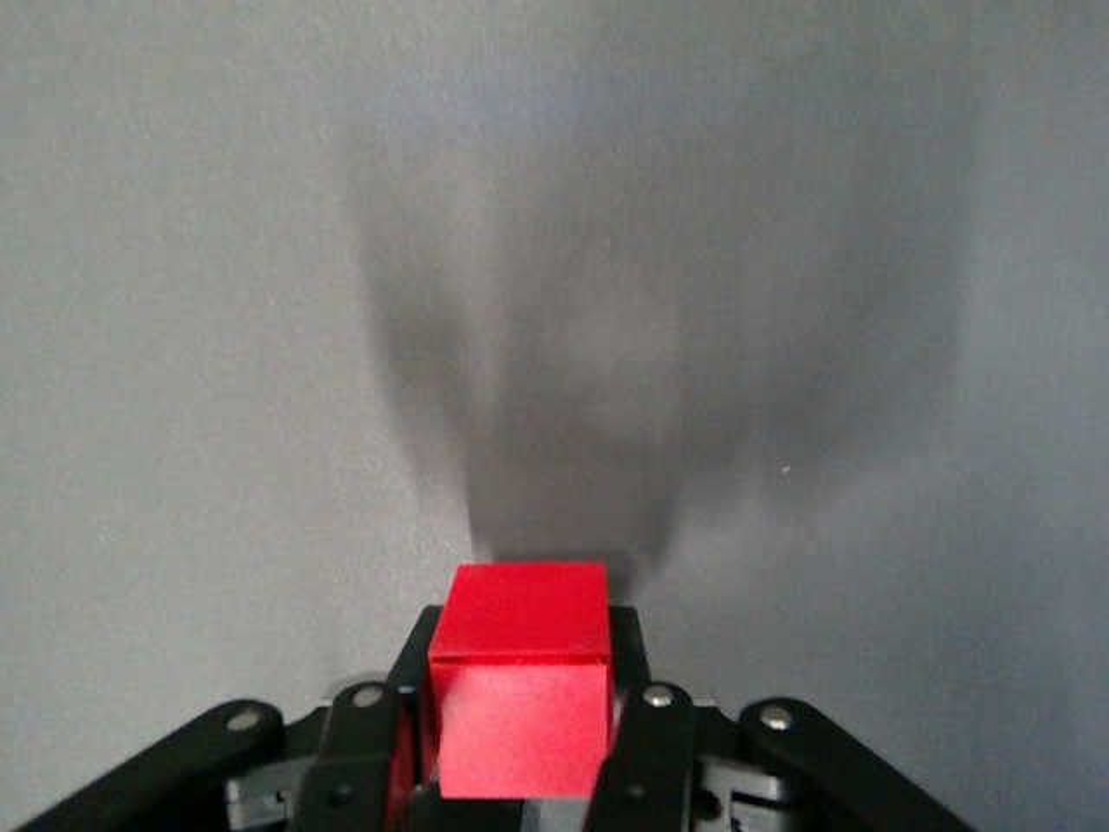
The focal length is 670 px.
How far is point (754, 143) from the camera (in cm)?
15.0
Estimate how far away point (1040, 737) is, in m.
0.190
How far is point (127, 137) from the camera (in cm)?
15.4
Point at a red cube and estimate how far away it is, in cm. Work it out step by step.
Location: (522, 645)
Edge pixels: (516, 563), (525, 799)
Apparent span = sqrt((525 - 516)^2 + (799 - 563)^2) = 236 px
Actual span ≈ 4.9 cm
Depth = focal length * actual span / apparent span = 670 * 4.9 / 236 = 13.9 cm
